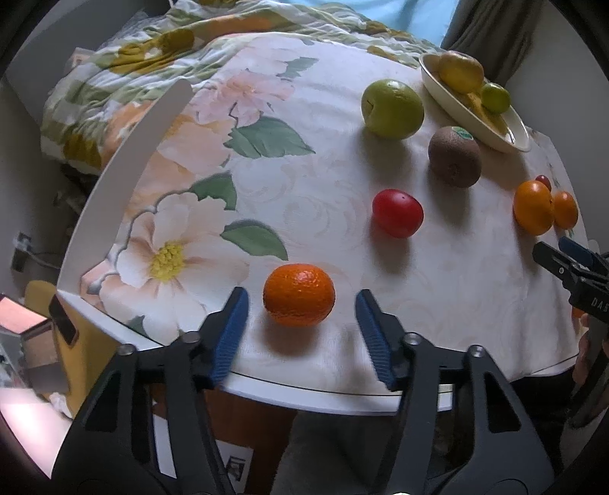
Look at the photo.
### Suppose a pointer is wrongly resting on the kiwi instead of the orange seen at (299, 296). To fix it, should it slide left or right in the picture?
Left.

### Scanning this image left to right, as in English, would you reach the kiwi before or after the centre?
After.

### In the image, which direction should the orange seen at (299, 296) be nudged to increase its distance from the green apple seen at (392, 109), left or right?
Left.

### Plotting raw top-origin pixel (x, y) centers on a standard y-up chart, which point sits nearer the chart's top, the green apple or the orange seen at (299, 296)?
The orange.

